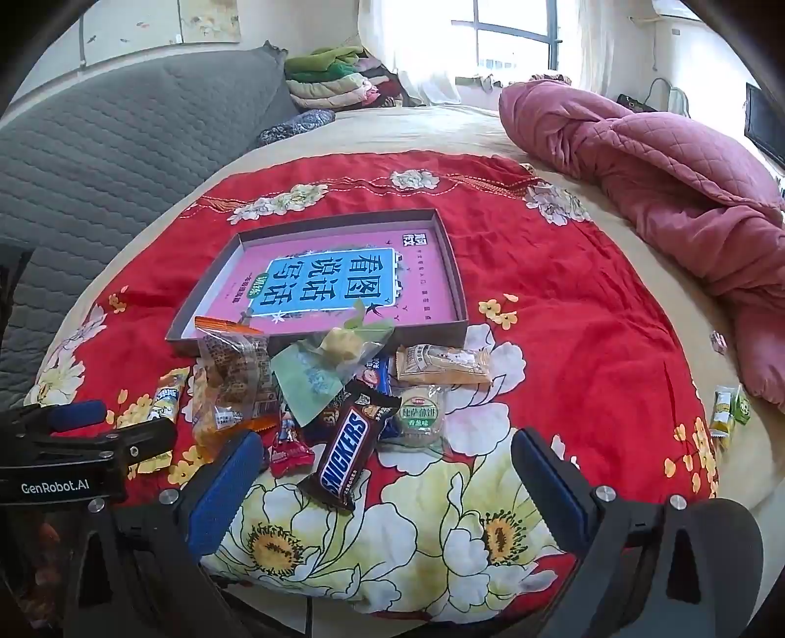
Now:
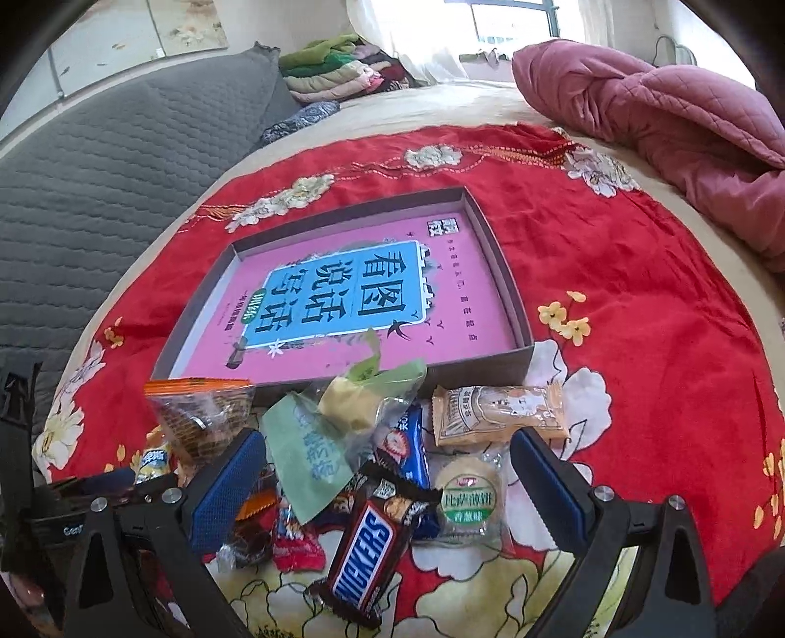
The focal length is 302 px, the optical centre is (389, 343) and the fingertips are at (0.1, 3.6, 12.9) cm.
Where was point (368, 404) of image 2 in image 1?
[355, 344]
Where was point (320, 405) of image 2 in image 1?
[321, 344]
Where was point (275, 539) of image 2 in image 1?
[276, 447]
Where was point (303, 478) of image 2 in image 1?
[305, 394]
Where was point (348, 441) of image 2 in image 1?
[339, 370]
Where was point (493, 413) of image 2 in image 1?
[437, 361]
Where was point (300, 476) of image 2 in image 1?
[302, 394]
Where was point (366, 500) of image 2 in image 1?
[349, 406]
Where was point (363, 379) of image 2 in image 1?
[353, 328]
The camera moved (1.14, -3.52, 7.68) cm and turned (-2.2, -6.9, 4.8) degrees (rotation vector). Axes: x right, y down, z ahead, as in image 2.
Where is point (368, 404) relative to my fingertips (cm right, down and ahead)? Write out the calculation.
Same point in image 1: (355, 344)
Lens distortion: small
Without the rotation = (355, 344) rotated by (2.2, 6.9, -4.8) degrees = (391, 334)
Shift in y = 334 - 404 = -70 px
Pixels from centre = 334 - 343 = -9 px
Depth = (focal length · move down - pixels from centre · move ahead) / shift = (302 · (-3.52) - (-9) · 7.68) / (-70) = (-1063.04 - (-69.12)) / (-70) = -993.92 / (-70) = 14.2 cm
Right of the camera = (x - centre x) · depth / focal length = (368 - 389) · 14.2 / 302 = -1.0 cm
Down from the camera = (y - centre y) · depth / focal length = (404 - 343) · 14.2 / 302 = 2.9 cm
From the fingertips = (right, down, depth) - fingertips = (-1.0, 2.9, 14.2) - (0.1, 3.6, 12.9) = (-1.1, -0.7, 1.3) cm
If I closed now, would that point be between the fingertips? maybe
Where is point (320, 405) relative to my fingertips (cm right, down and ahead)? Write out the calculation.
Same point in image 1: (321, 344)
Lens distortion: small
Without the rotation = (321, 344) rotated by (2.2, 6.9, -4.8) degrees = (358, 337)
Shift in y = 337 - 405 = -68 px
Pixels from centre = 337 - 343 = -6 px
Depth = (focal length · move down - pixels from centre · move ahead) / shift = (302 · (-3.52) - (-6) · 7.68) / (-68) = (-1063.04 - (-46.08)) / (-68) = -1016.96 / (-68) = 15.0 cm
Right of the camera ≈ -3.5 cm
Down from the camera ≈ 3.2 cm
From the fingertips = (right, down, depth) - fingertips = (-3.5, 3.2, 15.0) - (0.1, 3.6, 12.9) = (-3.6, -0.4, 2.1) cm
If I closed now, would that point be between the fingertips? no
